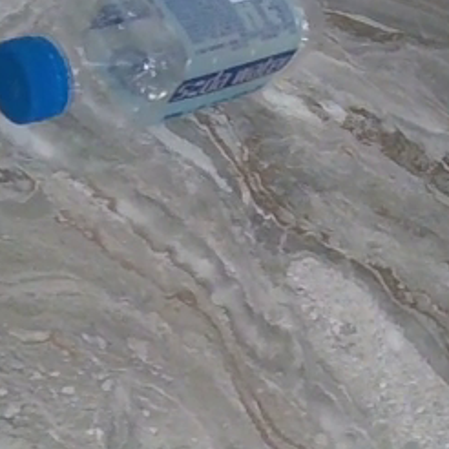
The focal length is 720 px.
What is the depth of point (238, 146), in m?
0.356
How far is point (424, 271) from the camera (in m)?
0.377
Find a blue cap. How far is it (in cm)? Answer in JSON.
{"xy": [31, 81], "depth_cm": 26.6}
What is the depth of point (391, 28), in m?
0.465
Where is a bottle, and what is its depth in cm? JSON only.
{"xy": [152, 44], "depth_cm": 28.3}
